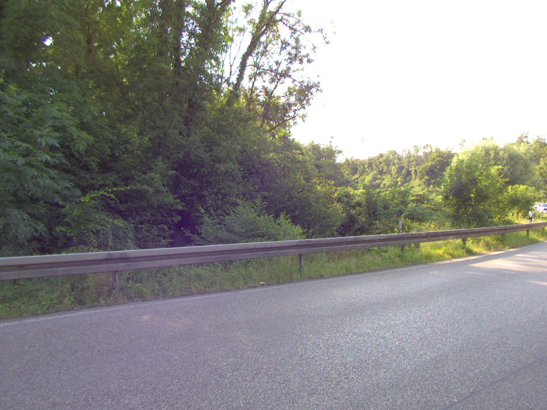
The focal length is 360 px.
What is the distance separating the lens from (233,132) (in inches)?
655

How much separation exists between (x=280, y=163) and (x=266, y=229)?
5.65 metres

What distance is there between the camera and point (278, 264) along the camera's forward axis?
7.84 metres

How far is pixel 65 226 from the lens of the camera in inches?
288

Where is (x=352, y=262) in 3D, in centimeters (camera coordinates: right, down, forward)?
(199, 140, 929)

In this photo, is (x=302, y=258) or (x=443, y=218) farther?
(x=443, y=218)

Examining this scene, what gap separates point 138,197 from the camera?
12.1 m

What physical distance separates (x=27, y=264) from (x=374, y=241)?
25.3 ft

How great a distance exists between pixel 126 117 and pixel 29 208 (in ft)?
25.5

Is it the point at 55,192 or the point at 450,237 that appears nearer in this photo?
the point at 55,192

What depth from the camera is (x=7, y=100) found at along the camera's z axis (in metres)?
6.81

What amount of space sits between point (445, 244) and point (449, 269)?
3.98 metres

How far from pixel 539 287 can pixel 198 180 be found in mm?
12457

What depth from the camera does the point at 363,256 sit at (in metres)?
9.65

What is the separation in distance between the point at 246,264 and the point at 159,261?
2.10m

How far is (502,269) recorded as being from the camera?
9.04 m

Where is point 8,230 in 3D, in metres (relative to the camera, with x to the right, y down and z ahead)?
(-4.44, 0.41, 5.69)

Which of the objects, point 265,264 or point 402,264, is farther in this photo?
point 402,264

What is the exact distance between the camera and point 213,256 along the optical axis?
6590mm

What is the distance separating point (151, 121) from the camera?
13.5m

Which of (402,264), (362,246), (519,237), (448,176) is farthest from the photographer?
(448,176)

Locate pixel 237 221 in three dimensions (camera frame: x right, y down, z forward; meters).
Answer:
(-1.29, 0.57, 12.68)

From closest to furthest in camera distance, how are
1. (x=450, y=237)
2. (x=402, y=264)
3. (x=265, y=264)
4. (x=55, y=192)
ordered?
(x=265, y=264), (x=55, y=192), (x=402, y=264), (x=450, y=237)
